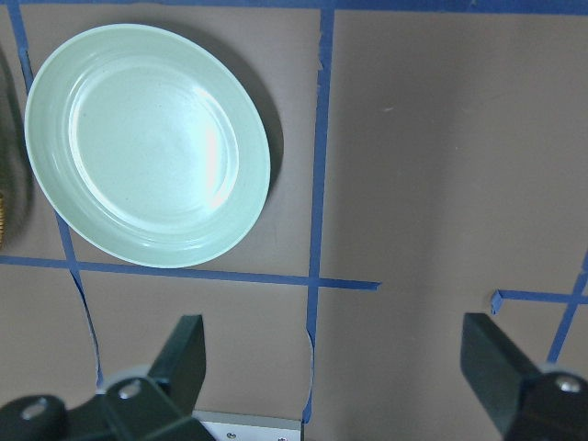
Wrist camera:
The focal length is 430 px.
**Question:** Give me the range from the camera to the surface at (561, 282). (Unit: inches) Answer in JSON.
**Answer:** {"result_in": 15.1}

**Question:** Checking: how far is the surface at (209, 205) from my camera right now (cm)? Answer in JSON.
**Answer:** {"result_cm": 37.2}

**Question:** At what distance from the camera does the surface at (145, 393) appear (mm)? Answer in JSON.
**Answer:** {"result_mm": 98}

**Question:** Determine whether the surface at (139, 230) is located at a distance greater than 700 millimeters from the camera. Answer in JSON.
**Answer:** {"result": false}

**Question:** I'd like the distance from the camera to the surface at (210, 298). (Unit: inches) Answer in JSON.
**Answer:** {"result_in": 16.8}

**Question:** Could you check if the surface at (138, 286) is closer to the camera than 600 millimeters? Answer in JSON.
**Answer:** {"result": true}

